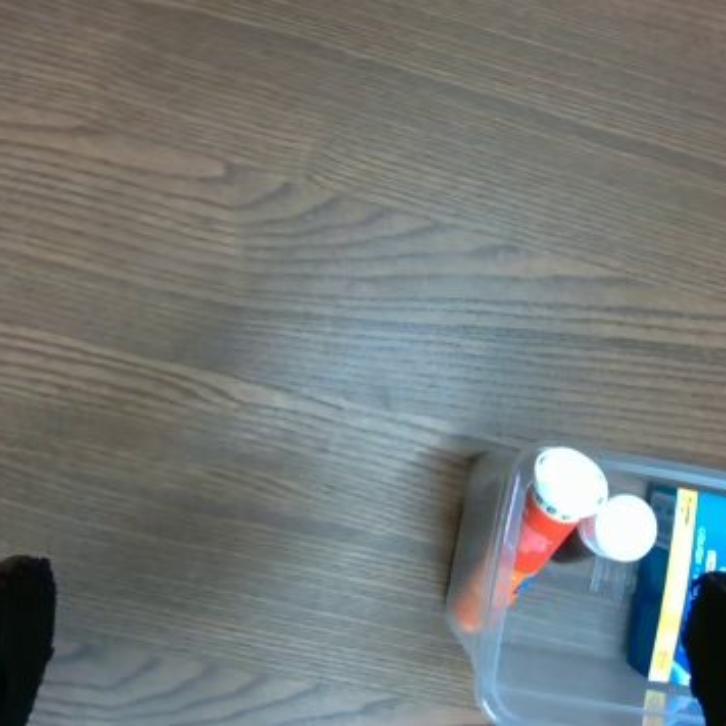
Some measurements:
<question>How should the container at (543,645) be displaced, using the camera's left/right, up/down and forward/back directions, so that it sits where the white cap at (616,533) is? [millimetres] Use signs: + is left and down and forward. Return JSON.</question>
<answer>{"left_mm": -3, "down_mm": -97, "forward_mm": -109}</answer>
<question>Is the white cap at (616,533) more than 20 mm wide from edge to edge? Return JSON.</question>
<answer>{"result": true}</answer>
